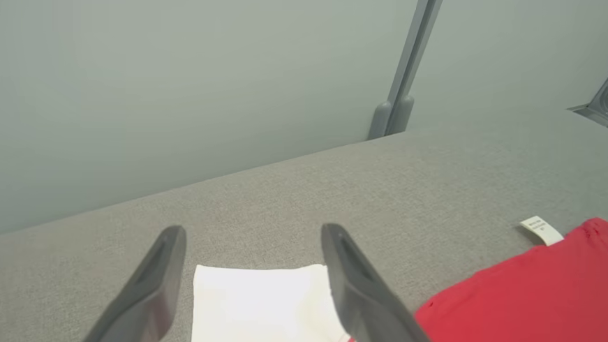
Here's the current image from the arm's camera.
Q: For pixel (27, 13) and pixel (417, 240), which is farther from the camera? Use a full sentence.
A: As for pixel (27, 13) and pixel (417, 240), the farther away is pixel (27, 13).
Q: depth of pixel (325, 109)
No need to be exact. Tell me briefly.
A: Along the camera's viewing axis, pixel (325, 109) is 768mm out.
Q: Which has the larger depth value, pixel (114, 40) or pixel (525, 31)? Use a full sentence.
A: Looking at pixel (114, 40) and pixel (525, 31), the one further back is pixel (525, 31).
Q: What's the z-distance of pixel (372, 63) from the camera? No need to be exact. Tell me briefly.
A: The depth of pixel (372, 63) is 760mm.
Q: What distance separates pixel (167, 94) from the camera? No need to be exact. Tell me briefly.
A: The depth at pixel (167, 94) is 578mm.
Q: What's the length of the vector from pixel (372, 63) to pixel (27, 13)? No need to be exact. Use a full sentence.
A: The segment joining pixel (372, 63) and pixel (27, 13) has a length of 604mm.
